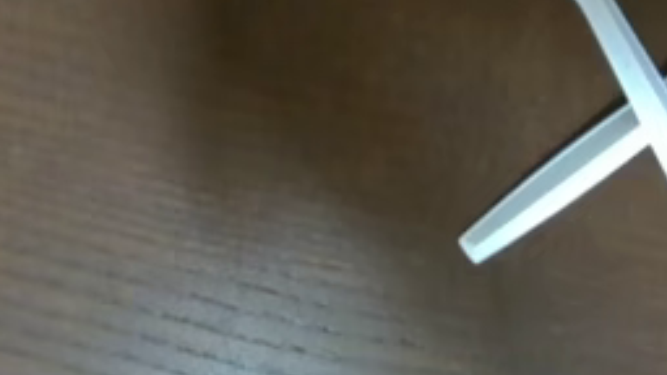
Operator: Distance of the surface at column 543, row 324 relative to the surface at column 584, row 128?
Robot: Around 50 mm
Operator: I'd like the distance from the camera to the surface at column 452, row 277.
Robot: Around 208 mm
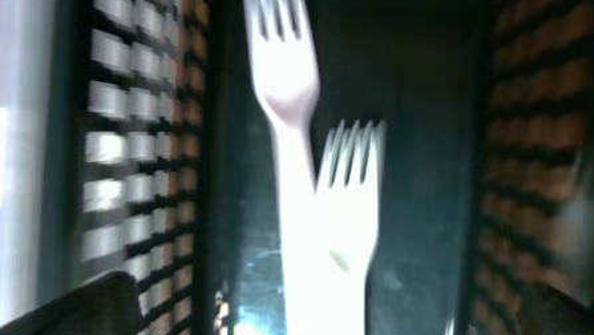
Operator: Distance of the surface at column 181, row 37 relative to the surface at column 297, row 266?
Robot: Around 96 mm
Operator: I'd like the distance from the camera to the surface at column 133, row 230.
Robot: Around 128 mm
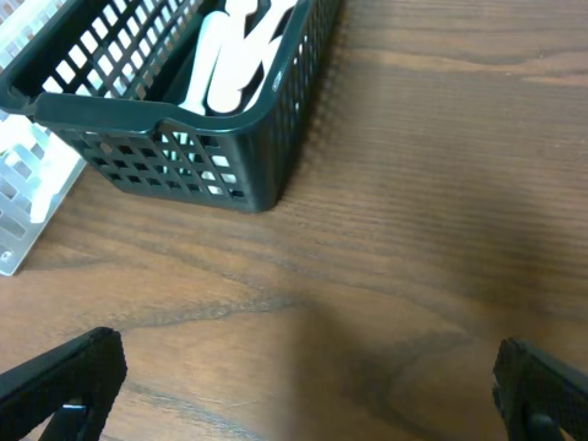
Operator: Distance of the surface at column 229, row 124 relative to the surface at column 524, row 267?
Robot: Around 157 mm
Operator: I'd like the distance from the camera to the surface at column 229, row 124.
Robot: Around 148 mm
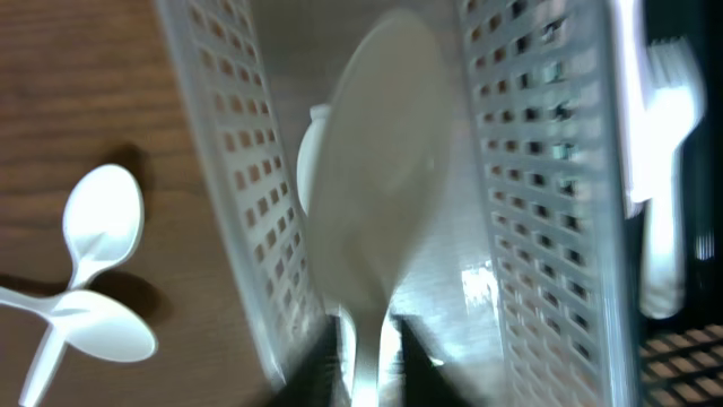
Operator: Distance of the surface at column 447, row 61 relative to the surface at column 124, row 148?
Robot: Around 180 mm
Operator: I'd like the distance from the camera to the surface at column 168, row 87.
Robot: Around 191 mm
